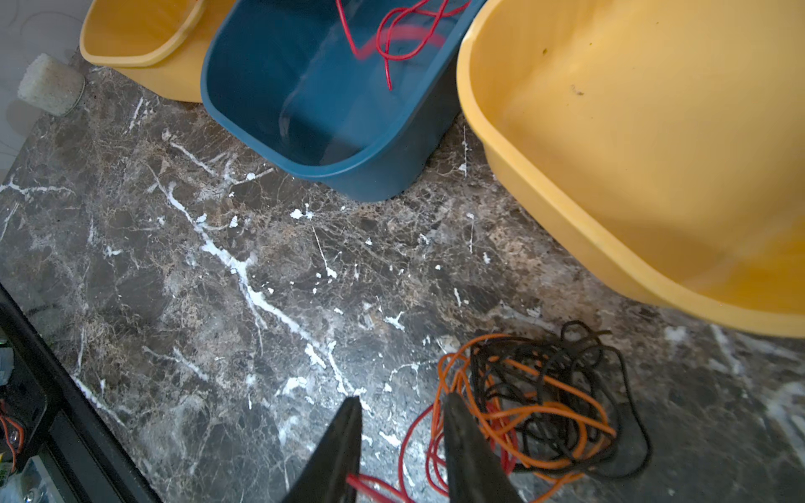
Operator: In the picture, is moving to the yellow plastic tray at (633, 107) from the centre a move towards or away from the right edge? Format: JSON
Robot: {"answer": "towards"}
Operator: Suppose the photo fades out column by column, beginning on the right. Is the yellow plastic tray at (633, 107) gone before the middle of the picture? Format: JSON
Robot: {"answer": "yes"}
